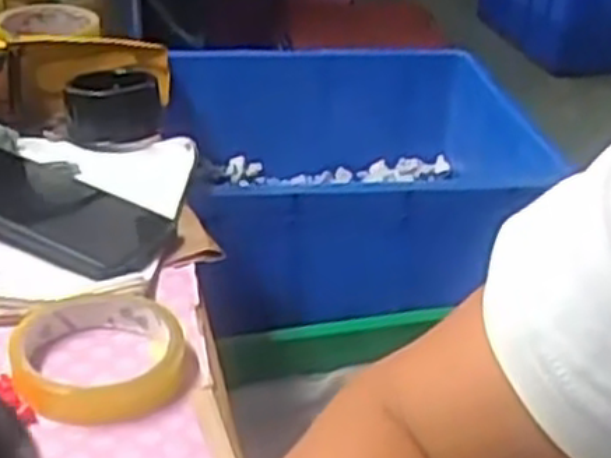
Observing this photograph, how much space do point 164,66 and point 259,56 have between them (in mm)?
698

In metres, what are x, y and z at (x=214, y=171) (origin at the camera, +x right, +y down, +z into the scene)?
(-0.139, -0.089, 1.505)

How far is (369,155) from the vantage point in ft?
5.298

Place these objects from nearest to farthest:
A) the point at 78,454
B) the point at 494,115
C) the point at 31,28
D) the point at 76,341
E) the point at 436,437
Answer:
the point at 436,437 < the point at 78,454 < the point at 76,341 < the point at 31,28 < the point at 494,115

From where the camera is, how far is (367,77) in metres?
1.544

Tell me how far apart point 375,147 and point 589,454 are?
1317 millimetres

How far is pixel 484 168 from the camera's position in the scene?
5.228 feet

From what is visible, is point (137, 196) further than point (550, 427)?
Yes

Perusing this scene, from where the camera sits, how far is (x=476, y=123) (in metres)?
1.562

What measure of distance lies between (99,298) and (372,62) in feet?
3.448

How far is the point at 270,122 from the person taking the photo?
5.009 feet

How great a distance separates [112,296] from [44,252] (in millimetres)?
78

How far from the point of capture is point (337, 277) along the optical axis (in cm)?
117.9

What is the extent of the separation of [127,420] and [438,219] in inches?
29.08

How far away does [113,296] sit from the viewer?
569mm

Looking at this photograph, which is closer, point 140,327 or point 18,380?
point 18,380

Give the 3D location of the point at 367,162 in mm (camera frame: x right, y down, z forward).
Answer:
(101, -109, 1617)

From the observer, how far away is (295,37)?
2.541m

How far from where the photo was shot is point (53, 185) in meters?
0.674

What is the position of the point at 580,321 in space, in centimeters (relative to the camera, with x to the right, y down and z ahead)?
(8.4, 2.8, 30.1)

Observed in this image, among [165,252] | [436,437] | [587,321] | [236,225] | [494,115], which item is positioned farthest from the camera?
[494,115]

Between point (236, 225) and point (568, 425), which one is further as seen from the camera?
point (236, 225)

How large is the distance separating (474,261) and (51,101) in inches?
23.58
